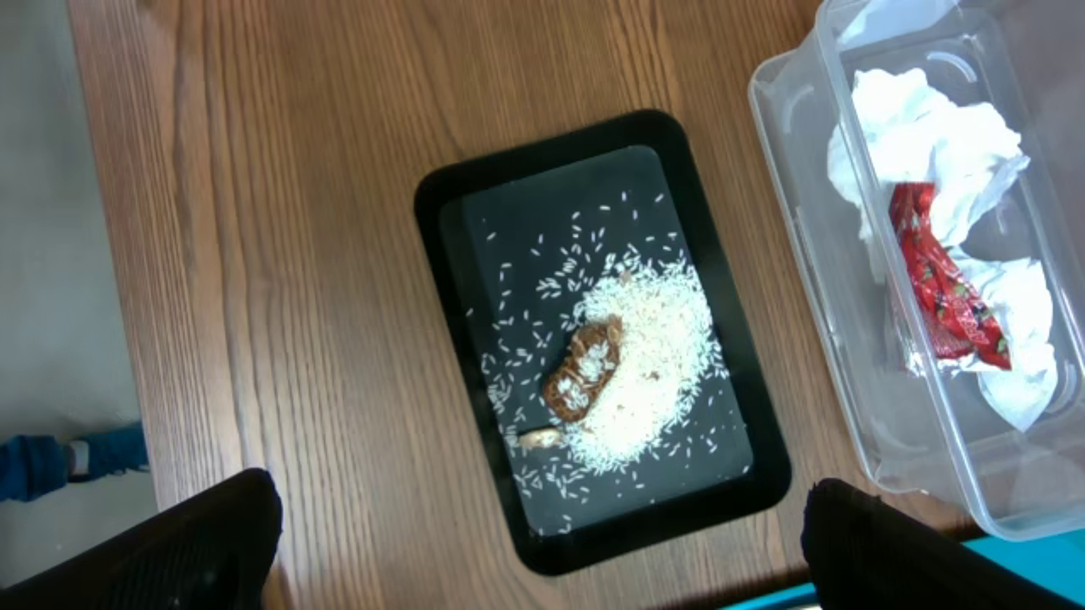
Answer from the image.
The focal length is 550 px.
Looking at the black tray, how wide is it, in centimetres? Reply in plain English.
19.8 cm, roughly.

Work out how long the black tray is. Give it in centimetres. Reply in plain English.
around 28.7 cm

